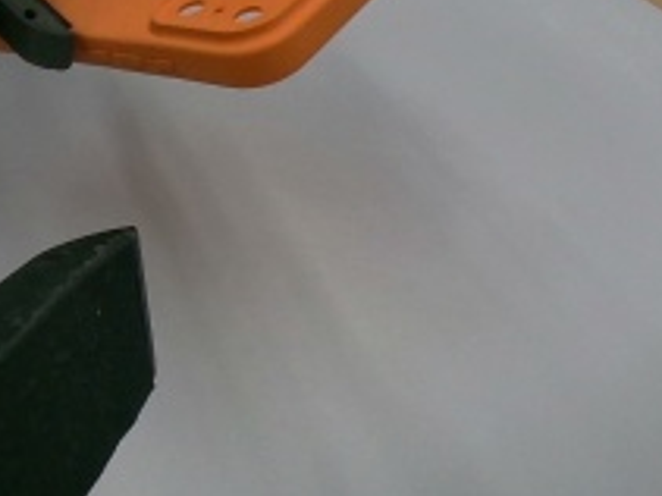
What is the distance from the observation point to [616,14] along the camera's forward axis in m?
0.461

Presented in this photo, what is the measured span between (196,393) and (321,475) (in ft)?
0.165

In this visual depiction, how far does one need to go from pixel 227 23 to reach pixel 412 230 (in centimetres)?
14.2

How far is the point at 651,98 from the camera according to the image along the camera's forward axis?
1.255 feet

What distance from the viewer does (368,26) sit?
0.419 m

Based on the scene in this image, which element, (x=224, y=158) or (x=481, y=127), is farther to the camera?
(x=481, y=127)

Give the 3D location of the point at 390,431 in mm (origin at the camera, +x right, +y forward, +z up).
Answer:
(20, 227, -60)

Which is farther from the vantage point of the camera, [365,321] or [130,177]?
[130,177]

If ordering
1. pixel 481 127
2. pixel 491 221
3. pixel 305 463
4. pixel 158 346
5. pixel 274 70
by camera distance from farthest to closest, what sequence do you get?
1. pixel 481 127
2. pixel 491 221
3. pixel 158 346
4. pixel 305 463
5. pixel 274 70

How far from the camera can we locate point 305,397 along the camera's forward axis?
0.235 m

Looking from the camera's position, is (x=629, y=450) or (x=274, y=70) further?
(x=629, y=450)

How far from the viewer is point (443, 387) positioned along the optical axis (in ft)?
0.784

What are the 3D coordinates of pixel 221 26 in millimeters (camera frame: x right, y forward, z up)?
(-27, 175, 57)

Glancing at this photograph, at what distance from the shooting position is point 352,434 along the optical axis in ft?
0.741

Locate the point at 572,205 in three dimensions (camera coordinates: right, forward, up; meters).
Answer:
(0.115, 0.312, 0.020)

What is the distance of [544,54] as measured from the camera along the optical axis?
411 mm

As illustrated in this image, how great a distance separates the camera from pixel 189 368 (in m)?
0.241

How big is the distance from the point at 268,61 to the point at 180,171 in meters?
0.150

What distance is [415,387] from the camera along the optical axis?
239 mm

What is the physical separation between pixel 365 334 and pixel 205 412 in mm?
62

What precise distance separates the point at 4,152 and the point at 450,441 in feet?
0.743

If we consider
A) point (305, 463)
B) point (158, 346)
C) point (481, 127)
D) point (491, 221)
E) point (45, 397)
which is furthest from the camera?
point (481, 127)
